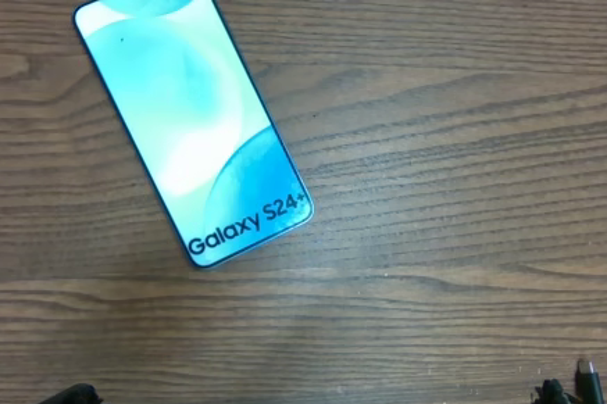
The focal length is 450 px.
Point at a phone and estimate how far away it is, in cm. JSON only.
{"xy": [190, 132], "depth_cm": 24.7}
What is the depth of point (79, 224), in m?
0.247
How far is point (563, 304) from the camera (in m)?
0.286
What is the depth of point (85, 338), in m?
0.247
